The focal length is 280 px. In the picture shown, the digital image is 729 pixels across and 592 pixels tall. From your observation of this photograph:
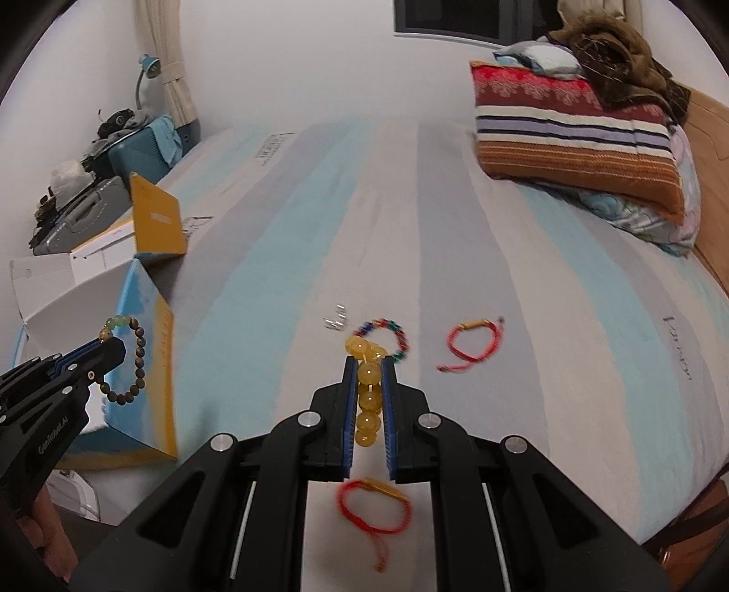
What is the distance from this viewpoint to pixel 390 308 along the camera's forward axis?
1.189 feet

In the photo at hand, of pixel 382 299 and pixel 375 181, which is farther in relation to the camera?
pixel 375 181

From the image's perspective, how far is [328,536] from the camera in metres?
0.18

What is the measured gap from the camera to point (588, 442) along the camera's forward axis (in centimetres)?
21.5

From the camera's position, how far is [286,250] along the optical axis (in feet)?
1.51

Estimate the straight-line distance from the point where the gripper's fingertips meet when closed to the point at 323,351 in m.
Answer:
0.20

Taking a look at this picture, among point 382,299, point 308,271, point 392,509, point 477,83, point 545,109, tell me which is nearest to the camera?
point 392,509

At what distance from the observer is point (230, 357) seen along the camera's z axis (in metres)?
0.31

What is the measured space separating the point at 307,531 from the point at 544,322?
1.240 feet

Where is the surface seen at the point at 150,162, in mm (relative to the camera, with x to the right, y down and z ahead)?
(-935, -564, 803)

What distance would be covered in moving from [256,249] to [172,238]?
16.7cm

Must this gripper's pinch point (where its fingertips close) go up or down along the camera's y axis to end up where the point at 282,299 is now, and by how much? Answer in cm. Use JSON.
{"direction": "up", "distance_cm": 3.2}

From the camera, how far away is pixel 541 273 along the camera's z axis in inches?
16.11

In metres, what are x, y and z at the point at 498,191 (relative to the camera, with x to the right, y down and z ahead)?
(0.327, -0.273, 0.642)

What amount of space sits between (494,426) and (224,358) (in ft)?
1.05

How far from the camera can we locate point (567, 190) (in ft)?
2.10

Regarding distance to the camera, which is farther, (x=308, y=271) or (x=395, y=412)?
(x=308, y=271)

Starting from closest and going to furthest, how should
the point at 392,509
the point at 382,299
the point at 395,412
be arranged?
the point at 395,412, the point at 392,509, the point at 382,299

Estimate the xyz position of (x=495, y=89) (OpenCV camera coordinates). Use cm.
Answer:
(35.5, -59.9, 59.2)

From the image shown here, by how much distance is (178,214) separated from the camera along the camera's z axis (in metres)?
0.45

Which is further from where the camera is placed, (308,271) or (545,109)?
(545,109)

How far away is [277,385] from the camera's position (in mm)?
287

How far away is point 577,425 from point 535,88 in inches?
32.49

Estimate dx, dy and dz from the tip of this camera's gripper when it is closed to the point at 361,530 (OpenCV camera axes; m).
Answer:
(-0.011, 0.171, 0.055)

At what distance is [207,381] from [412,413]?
0.30 metres

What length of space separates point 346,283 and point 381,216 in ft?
0.67

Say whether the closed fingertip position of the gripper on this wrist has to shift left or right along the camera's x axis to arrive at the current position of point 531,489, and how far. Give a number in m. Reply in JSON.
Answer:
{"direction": "right", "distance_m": 0.034}
